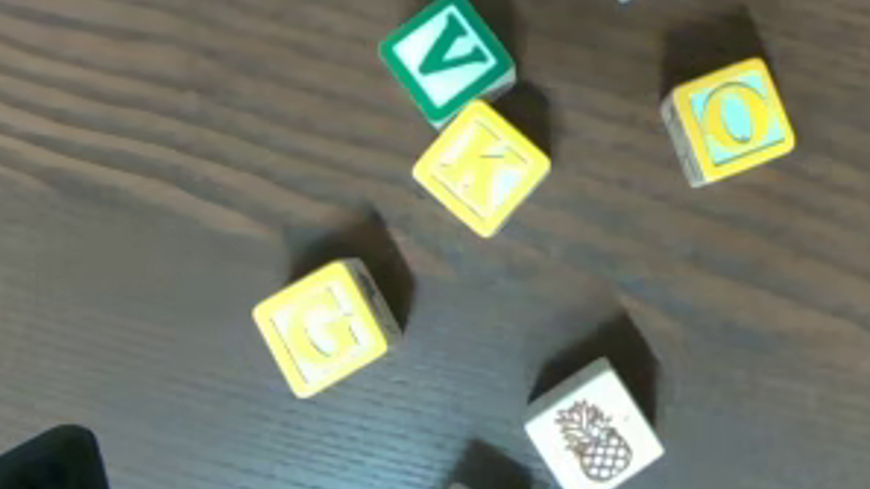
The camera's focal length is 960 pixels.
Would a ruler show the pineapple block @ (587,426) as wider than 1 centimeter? Yes.
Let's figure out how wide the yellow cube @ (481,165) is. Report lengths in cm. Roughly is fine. 3 centimeters.
